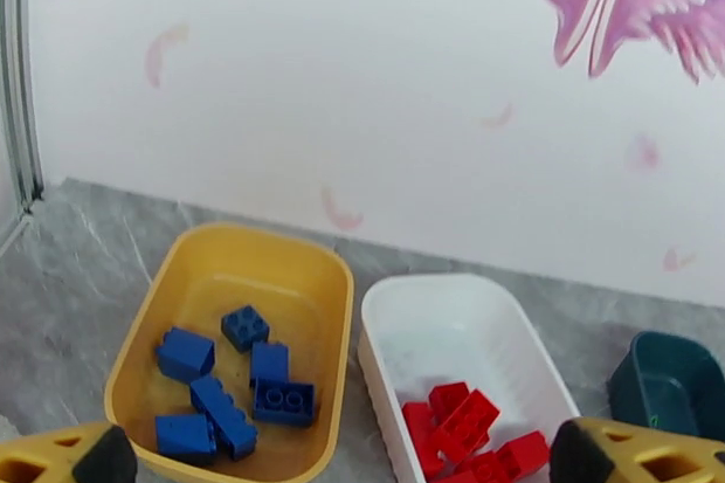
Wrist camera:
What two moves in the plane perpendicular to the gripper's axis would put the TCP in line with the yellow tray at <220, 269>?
left: 123 mm; down: 183 mm
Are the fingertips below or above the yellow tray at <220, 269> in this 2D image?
below
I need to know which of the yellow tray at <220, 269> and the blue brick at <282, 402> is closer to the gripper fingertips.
the blue brick
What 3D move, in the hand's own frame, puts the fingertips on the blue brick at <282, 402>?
left: 51 mm; down: 221 mm; forward: 202 mm
